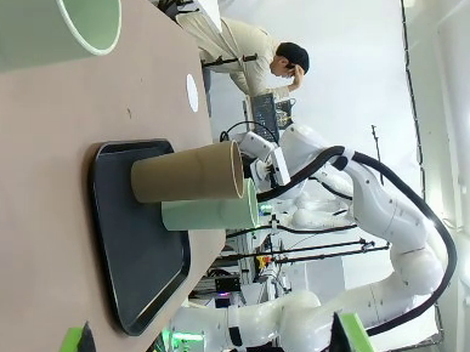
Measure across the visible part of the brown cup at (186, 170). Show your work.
True span ≈ 6.9 cm
Endpoints: (186, 150), (188, 199)
Span in pixels = √((188 − 186)² + (199 − 150)²) = 49 px
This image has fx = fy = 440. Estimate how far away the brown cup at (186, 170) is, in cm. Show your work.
Distance = focal length × true span ÷ span in pixels = 440 × 6.9 ÷ 49 = 62.0 cm
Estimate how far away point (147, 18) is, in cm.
83.0
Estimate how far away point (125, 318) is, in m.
0.56
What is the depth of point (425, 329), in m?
3.35
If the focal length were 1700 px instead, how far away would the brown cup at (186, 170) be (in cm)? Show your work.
Distance = focal length × true span ÷ span in pixels = 1700 × 6.9 ÷ 49 = 239.4 cm
